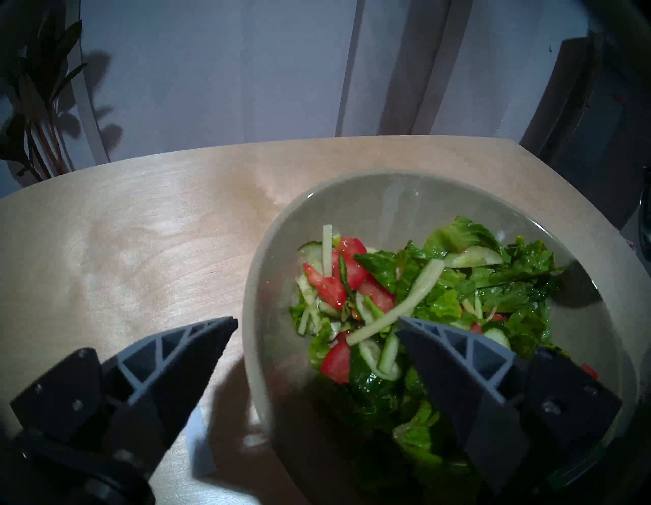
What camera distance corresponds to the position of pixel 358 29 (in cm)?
121.8

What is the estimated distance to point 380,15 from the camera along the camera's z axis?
3.911 ft

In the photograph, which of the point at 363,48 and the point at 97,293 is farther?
the point at 363,48

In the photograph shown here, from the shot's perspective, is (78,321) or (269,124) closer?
(78,321)

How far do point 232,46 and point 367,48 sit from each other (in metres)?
0.778

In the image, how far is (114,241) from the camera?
0.219 meters

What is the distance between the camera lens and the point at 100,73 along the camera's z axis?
876mm

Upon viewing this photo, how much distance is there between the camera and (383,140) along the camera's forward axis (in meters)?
0.448

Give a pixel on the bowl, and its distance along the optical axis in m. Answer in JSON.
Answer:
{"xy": [387, 205], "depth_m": 0.185}

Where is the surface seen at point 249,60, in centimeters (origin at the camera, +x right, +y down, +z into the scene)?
(-33.3, -89.7, 105.5)

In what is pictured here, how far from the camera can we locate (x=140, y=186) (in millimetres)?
279

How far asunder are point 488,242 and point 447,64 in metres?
1.907

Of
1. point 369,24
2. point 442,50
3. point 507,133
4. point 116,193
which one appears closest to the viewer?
point 116,193

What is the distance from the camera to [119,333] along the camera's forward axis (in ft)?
0.541

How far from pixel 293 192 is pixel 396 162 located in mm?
198

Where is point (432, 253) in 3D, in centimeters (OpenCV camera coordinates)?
(7.9, 0.2, 16.9)

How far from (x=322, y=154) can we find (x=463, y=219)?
26.4 centimetres

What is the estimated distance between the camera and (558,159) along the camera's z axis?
2.666m

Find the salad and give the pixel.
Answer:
(440, 293)
